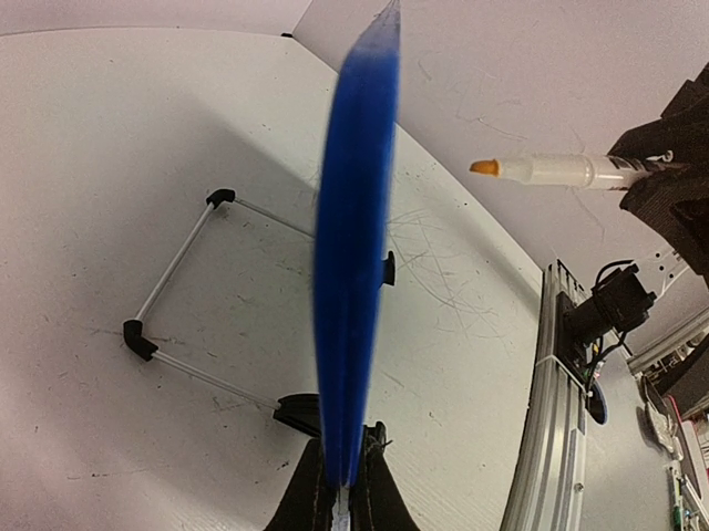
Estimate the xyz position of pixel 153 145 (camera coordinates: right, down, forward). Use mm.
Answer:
(-171, -101, 297)

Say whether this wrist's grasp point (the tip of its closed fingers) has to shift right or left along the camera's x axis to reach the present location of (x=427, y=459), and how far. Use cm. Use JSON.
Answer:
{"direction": "right", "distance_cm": 6.2}

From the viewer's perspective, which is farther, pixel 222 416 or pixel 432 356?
pixel 432 356

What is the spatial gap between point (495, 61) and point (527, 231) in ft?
1.11

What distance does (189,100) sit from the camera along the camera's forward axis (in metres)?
0.37

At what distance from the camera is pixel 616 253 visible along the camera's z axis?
61.3 cm

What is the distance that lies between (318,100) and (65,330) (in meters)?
0.50

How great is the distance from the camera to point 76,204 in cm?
22.0

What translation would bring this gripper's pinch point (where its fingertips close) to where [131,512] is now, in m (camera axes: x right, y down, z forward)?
(-0.104, 0.072, 0.040)

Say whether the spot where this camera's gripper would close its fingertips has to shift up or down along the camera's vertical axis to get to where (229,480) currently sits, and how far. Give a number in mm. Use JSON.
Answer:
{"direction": "down", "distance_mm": 69}

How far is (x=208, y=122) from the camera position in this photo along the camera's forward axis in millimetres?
366

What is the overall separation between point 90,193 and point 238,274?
0.427 ft

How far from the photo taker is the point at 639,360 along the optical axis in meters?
0.66

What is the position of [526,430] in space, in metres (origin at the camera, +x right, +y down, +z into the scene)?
(0.193, 0.183, 0.340)

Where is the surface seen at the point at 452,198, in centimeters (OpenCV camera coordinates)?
(18.0, -10.1, 61.1)

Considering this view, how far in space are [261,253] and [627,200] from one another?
9.99 inches

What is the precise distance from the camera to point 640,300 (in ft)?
1.33

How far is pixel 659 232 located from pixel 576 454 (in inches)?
14.67

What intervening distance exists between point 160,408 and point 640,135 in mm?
244

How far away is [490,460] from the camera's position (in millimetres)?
288

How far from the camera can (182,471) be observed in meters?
0.16

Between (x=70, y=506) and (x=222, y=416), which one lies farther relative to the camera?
(x=222, y=416)

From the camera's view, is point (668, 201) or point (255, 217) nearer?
point (668, 201)

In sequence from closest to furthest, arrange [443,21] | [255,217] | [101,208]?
[101,208] < [255,217] < [443,21]

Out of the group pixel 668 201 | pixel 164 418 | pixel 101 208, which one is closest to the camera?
pixel 668 201

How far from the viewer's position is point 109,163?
0.26m

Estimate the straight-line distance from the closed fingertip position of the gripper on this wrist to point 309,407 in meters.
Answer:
0.14
